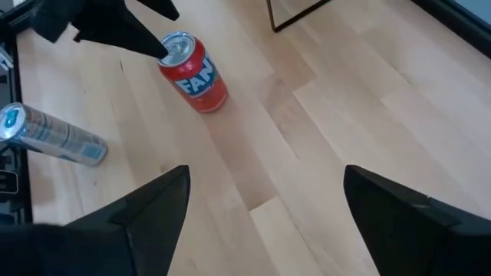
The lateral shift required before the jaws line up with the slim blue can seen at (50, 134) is 10.6 in left.
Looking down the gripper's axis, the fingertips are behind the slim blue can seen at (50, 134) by 8.4 in.
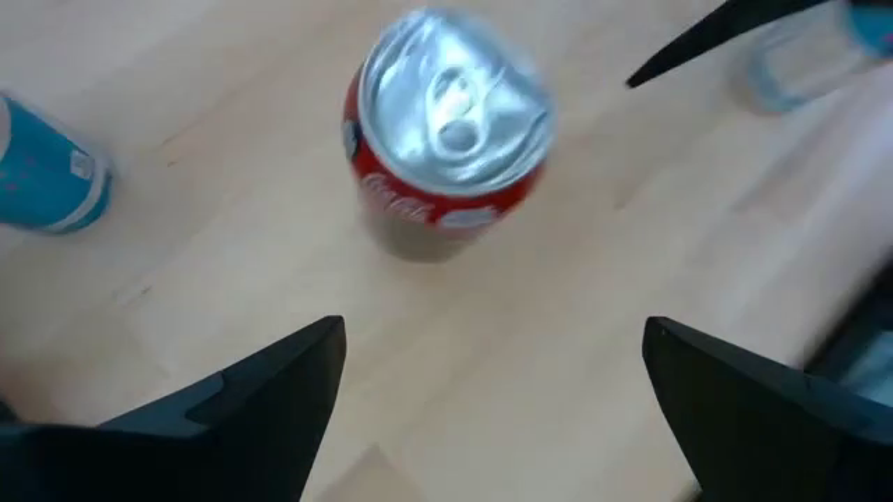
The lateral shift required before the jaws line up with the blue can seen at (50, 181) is 7.0 in left.
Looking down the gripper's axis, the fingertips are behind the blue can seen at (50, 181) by 3.5 in.
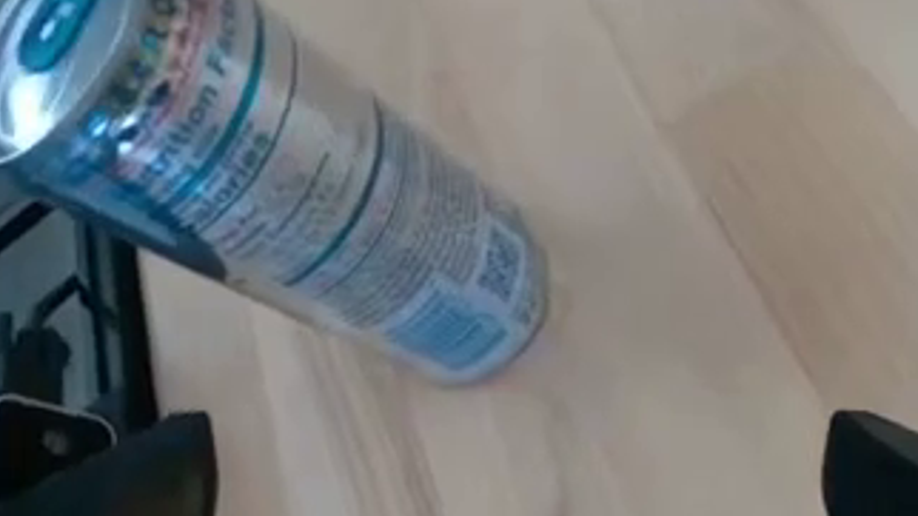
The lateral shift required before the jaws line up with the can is 1.7 in left.
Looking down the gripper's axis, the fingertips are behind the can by 2.6 in.
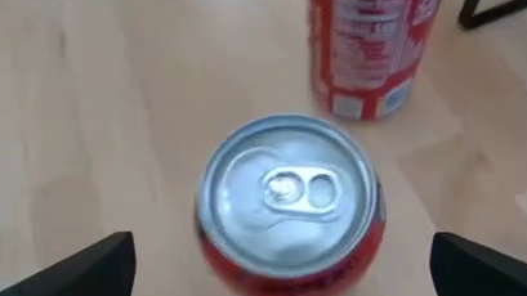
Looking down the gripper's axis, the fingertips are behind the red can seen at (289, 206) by 1.1 in.
